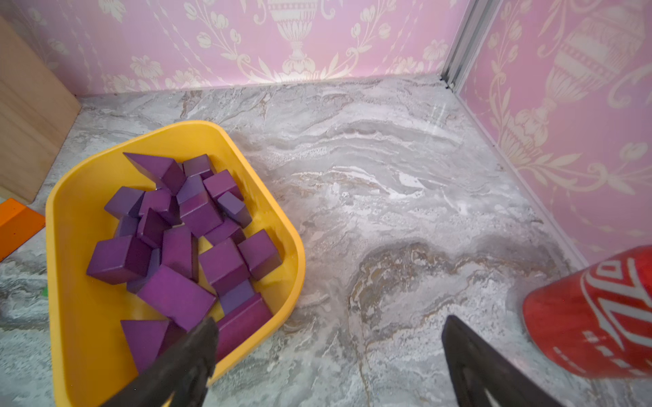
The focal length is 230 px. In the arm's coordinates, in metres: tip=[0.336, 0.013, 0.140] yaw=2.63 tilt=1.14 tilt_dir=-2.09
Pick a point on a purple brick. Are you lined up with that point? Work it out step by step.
Purple brick: pixel (119, 263)
Going straight down, the gripper lands at: (326, 363)
Offset right in the image ≈ -0.174 m
Offset up in the image ≈ 0.058 m
Image right, in the arm's axes = (cos(yaw), sin(yaw)) = (cos(2.63), sin(2.63)) = (-0.872, 0.490)
Image up, in the arm's axes = (-sin(yaw), cos(yaw)) = (-0.490, -0.872)
Move = offset right · image right + offset up · image up = -0.174 · (-0.872, 0.490) + 0.058 · (-0.490, -0.872) = (0.123, -0.136) m
Goal = tip + move = (0.336, 0.013) + (0.123, -0.136) = (0.459, -0.123) m
Distance to move = √(0.123² + (-0.136)²) = 0.183 m
Lined up (within 0.02 m)? 0.183 ≥ 0.02, so no
